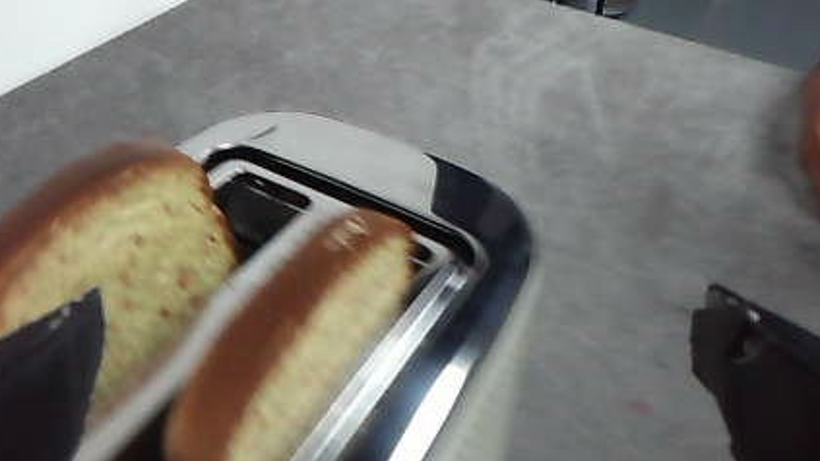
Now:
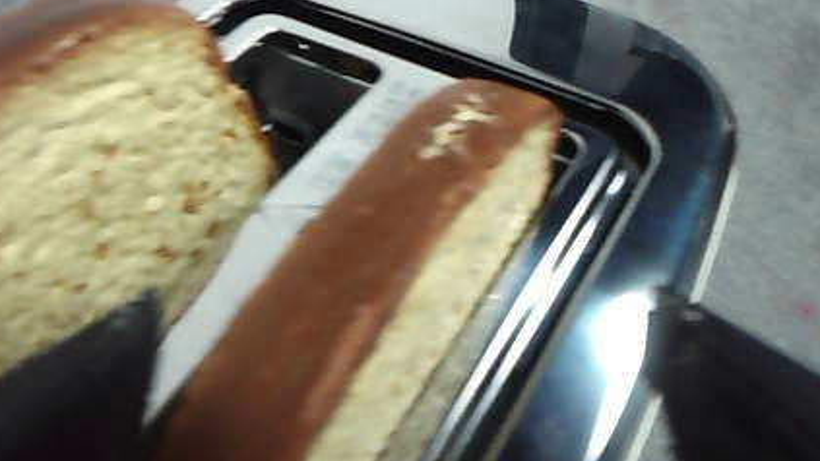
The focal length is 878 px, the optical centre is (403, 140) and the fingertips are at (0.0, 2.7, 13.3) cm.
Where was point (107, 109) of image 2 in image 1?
[142, 215]
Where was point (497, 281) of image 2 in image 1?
[373, 332]
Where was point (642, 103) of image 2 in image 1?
[477, 230]
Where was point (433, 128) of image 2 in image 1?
[333, 233]
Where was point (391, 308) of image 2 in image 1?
[307, 327]
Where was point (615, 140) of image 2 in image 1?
[458, 253]
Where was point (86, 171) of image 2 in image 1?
[126, 253]
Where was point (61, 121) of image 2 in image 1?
[117, 220]
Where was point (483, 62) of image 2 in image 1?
[376, 199]
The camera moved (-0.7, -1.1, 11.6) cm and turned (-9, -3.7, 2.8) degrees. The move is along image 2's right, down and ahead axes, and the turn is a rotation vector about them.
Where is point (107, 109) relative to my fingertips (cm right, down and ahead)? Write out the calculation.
In image 1: (142, 215)
Lens distortion: small
Without the rotation = (142, 215) rotated by (9, 3.7, -2.8) degrees = (204, 88)
Shift in x = 204 - 107 = 97 px
Pixels from centre = 204 - 403 = -199 px
Depth = (focal length * move right - pixels from centre * move ahead) / shift = (878 * (-0.7) - (-199) * 11.6) / 97 = (-614.6 - (-2308.4)) / 97 = 1693.8 / 97 = 17.5 cm
Right of the camera = (x - centre x) * depth / focal length = (107 - 403) * 17.5 / 878 = -5.9 cm
Down from the camera = (y - centre y) * depth / focal length = (109 - 140) * 17.5 / 878 = -0.6 cm
Offset = (right, down, depth) - fingertips = (-5.9, -0.6, 17.5) - (0.0, 2.7, 13.3) = (-5.9, -3.3, 4.2) cm
Would closing now pinch that exact spot? no
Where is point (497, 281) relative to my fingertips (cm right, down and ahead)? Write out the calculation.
In image 1: (373, 332)
Lens distortion: small
Without the rotation = (373, 332) rotated by (9, 3.7, -2.8) degrees = (436, 191)
Shift in y = 191 - 281 = -90 px
Pixels from centre = 191 - 140 = 51 px
Depth = (focal length * move down - pixels from centre * move ahead) / shift = (878 * (-1.1) - 51 * 11.6) / (-90) = (-965.8 - 591.6) / (-90) = -1557.4 / (-90) = 17.3 cm
Right of the camera = (x - centre x) * depth / focal length = (497 - 403) * 17.3 / 878 = 1.9 cm
Down from the camera = (y - centre y) * depth / focal length = (281 - 140) * 17.3 / 878 = 2.8 cm
Offset = (right, down, depth) - fingertips = (1.9, 2.8, 17.3) - (0.0, 2.7, 13.3) = (1.9, 0.1, 4.0) cm
Would closing now pinch that exact spot? no
